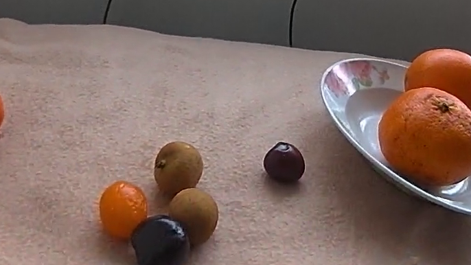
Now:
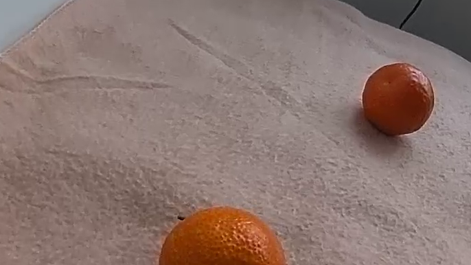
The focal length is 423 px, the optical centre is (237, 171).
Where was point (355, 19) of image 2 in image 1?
[7, 33]
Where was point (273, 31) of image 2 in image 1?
out of view
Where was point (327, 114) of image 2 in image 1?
out of view
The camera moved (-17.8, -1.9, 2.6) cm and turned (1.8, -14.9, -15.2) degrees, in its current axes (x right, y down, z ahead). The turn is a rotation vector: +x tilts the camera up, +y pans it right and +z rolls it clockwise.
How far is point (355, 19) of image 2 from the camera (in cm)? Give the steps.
Match in image 1: (7, 33)
Lens distortion: too large to triangulate
Depth by eye ≈ 33.4 cm
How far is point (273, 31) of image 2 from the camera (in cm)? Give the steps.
Match in image 1: out of view, so can't triangulate
Depth by eye ≈ 28.1 cm
